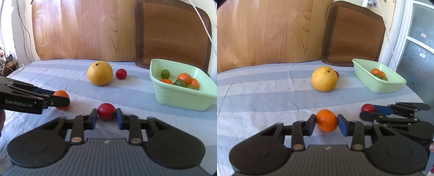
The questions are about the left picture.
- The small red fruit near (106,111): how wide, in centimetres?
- The small red fruit near (106,111): about 2.2 centimeters.
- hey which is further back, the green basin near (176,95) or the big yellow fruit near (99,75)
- The big yellow fruit is more distant.
